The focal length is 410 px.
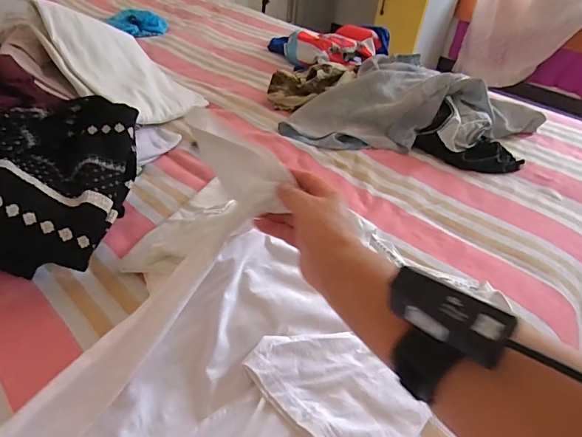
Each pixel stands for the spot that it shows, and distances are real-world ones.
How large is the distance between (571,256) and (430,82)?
0.449 metres

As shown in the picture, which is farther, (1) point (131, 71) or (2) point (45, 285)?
(1) point (131, 71)

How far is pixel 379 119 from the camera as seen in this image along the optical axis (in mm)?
872

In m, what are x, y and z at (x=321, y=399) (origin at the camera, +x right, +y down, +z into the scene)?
(0.031, 0.181, 0.412)

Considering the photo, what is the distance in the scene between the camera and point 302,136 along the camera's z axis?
2.810ft

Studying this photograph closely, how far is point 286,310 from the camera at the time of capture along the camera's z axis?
0.467 metres

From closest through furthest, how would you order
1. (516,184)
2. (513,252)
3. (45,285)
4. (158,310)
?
(158,310), (45,285), (513,252), (516,184)

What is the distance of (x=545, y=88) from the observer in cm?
236.6

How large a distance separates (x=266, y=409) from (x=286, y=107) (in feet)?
2.323

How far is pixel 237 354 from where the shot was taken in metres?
0.435

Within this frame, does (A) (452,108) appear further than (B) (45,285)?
Yes

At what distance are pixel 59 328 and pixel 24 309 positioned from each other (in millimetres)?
54

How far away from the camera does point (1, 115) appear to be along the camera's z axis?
0.485m

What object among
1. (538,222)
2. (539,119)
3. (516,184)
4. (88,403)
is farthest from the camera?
(539,119)

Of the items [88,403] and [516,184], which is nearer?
[88,403]

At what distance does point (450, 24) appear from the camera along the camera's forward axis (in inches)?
94.82

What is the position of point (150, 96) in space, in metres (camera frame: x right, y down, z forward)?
(-0.273, -0.237, 0.799)

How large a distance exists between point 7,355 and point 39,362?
3.6 cm

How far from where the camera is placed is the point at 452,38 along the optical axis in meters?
2.457

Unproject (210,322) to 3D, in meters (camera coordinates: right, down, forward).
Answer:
(-0.085, 0.111, 0.439)

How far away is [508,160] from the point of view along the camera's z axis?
0.817m

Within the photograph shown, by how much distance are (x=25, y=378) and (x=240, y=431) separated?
220mm

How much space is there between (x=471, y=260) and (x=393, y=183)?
21.3 cm
